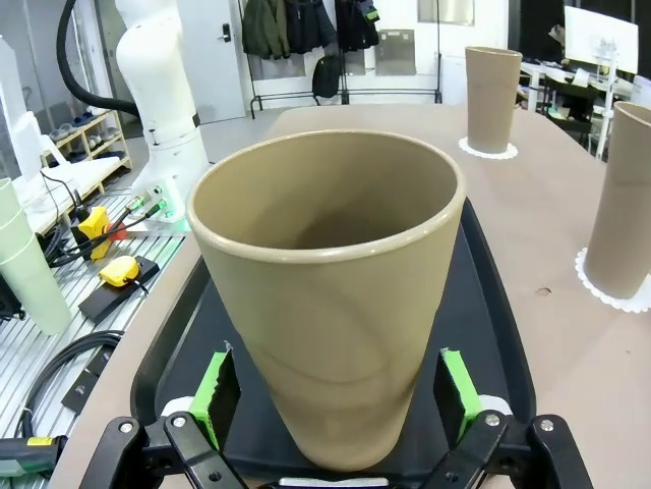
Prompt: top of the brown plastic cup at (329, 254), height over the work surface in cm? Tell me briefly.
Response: It reaches 16.1 centimeters.

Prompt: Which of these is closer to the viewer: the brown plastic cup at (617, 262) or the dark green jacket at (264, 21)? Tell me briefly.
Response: The brown plastic cup is in front.

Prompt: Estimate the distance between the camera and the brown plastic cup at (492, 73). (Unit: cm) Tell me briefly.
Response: Somewhere near 43.2 centimeters.

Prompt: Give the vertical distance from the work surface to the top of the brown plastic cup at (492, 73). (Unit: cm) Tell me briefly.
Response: Its top is 15.2 centimeters up.

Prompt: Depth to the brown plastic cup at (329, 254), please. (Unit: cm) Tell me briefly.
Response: It's 7.9 centimeters away.

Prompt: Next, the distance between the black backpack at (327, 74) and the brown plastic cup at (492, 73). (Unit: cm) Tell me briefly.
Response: ~329.3 centimeters

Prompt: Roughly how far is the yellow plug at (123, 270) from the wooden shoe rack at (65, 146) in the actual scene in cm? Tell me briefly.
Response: 269.6 centimeters or so.

